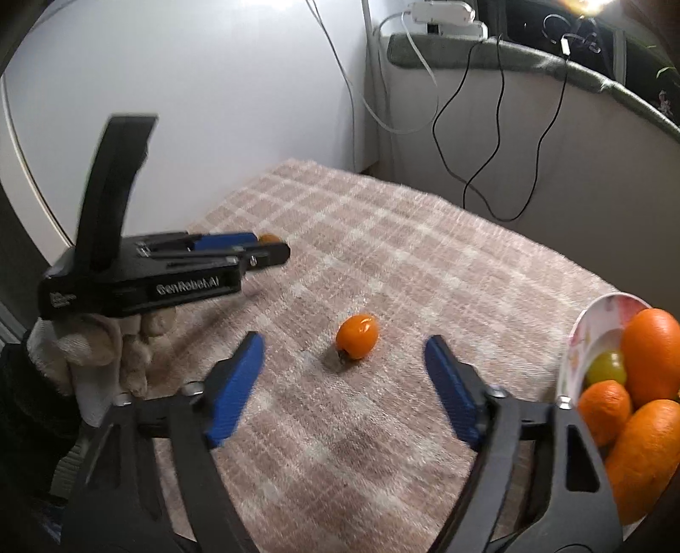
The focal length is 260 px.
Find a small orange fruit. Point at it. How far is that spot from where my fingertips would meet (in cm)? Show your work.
Where the fingertips would meet: at (343, 340), depth ≈ 12.9 cm
Small orange fruit: at (357, 336), depth ≈ 15.2 cm
Ahead = object depth − fingertip depth = 15.2 − 12.9 = 2.3 cm
Right of the fingertips ≈ 0.9 cm
Down from the fingertips ≈ 0.4 cm
Straight-line distance = √(ahead² + right² + down²) = √(2.3² + 0.9² + 0.4²) = 2.5 cm
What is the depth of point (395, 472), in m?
0.109
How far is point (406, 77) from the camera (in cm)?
41.5
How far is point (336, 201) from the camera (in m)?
0.282
